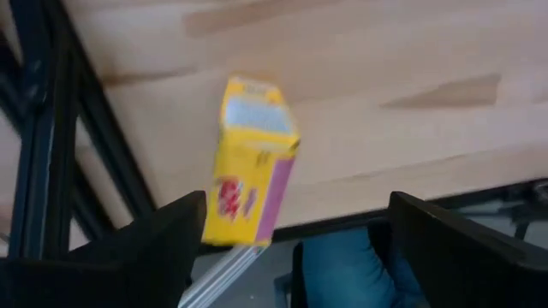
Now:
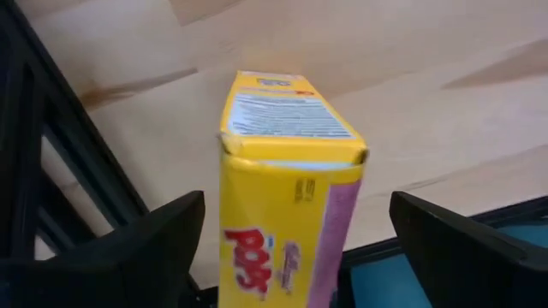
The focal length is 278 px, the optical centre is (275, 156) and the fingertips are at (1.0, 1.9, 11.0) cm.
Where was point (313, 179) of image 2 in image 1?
[267, 154]
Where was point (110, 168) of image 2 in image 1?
[118, 138]
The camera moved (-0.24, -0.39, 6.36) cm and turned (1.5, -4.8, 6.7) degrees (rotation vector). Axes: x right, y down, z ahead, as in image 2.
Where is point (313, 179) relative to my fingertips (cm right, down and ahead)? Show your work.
In image 1: (267, 154)
Lens distortion: small
With the camera's turn undone = (267, 154) rotated by (-1.5, 4.8, -6.7) degrees = (291, 161)
Shift in x = 291 − 313 = -22 px
Pixels from centre = 291 − 275 = 16 px
Depth = (focal length × move right − pixels from centre × move ahead) ÷ shift = (278 × (-0.24) − 16 × 6.36) ÷ (-22) = (-66.72 − 101.76) ÷ (-22) = -168.48 ÷ (-22) = 7.7 cm
Right of the camera = (x − centre x) × depth ÷ focal length = (313 − 275) × 7.7 ÷ 278 = 1.1 cm
Down from the camera = (y − centre y) × depth ÷ focal length = (179 − 156) × 7.7 ÷ 278 = 0.6 cm
Offset = (right, down, depth) − fingertips = (1.1, 0.6, 7.7) − (1.0, 1.9, 11.0) = (0.1, -1.3, -3.3) cm
Is that point where the fingertips would close? no
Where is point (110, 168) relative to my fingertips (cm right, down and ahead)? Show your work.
In image 1: (118, 138)
Lens distortion: small
With the camera's turn undone = (118, 138) rotated by (-1.5, 4.8, -6.7) degrees = (147, 162)
Shift in x = 147 − 110 = 37 px
Pixels from centre = 147 − 275 = -128 px
Depth = (focal length × move right − pixels from centre × move ahead) ÷ shift = (278 × (-0.24) − (-128) × 6.36) ÷ 37 = (-66.72 − (-814.08)) ÷ 37 = 747.36 ÷ 37 = 20.2 cm
Right of the camera = (x − centre x) × depth ÷ focal length = (110 − 275) × 20.2 ÷ 278 = -12.0 cm
Down from the camera = (y − centre y) × depth ÷ focal length = (168 − 156) × 20.2 ÷ 278 = 0.9 cm
Offset = (right, down, depth) − fingertips = (-12.0, 0.9, 20.2) − (1.0, 1.9, 11.0) = (-13.0, -1.0, 9.2) cm
Is that point where the fingertips would close? no
